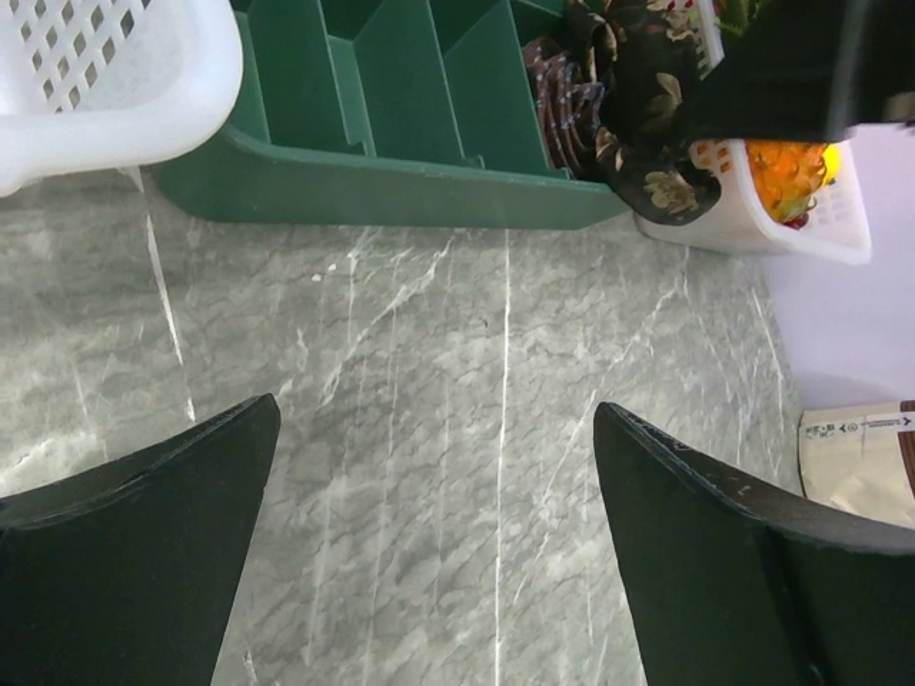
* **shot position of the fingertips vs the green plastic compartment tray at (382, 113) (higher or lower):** Lower.
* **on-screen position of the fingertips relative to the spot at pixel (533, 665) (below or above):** Above.
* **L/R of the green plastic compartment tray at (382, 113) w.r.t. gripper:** Left.
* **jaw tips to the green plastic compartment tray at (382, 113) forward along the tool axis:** 20.4 centimeters.
